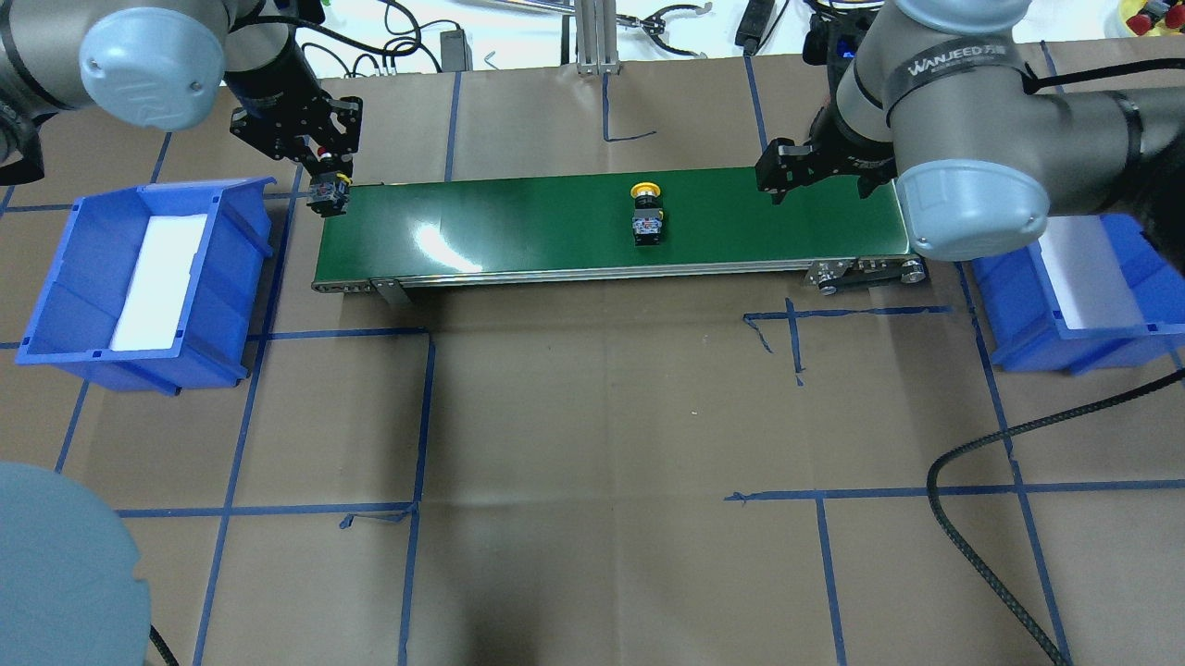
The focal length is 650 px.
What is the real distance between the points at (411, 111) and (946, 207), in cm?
89.7
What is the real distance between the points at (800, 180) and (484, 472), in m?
0.498
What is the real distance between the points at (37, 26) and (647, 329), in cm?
65.7
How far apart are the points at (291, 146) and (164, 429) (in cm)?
44.7
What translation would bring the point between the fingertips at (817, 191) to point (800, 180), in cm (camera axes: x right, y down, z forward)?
-4.0, 0.4, -6.8
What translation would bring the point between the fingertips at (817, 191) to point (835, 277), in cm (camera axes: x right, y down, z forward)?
8.2, 7.8, 17.0
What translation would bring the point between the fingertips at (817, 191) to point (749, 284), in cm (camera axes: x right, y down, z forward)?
-2.3, 8.3, 20.9
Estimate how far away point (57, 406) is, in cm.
87.9
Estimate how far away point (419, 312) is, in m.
0.907
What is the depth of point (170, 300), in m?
0.896
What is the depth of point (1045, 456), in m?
0.779
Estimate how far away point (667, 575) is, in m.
0.741
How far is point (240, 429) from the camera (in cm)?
85.2
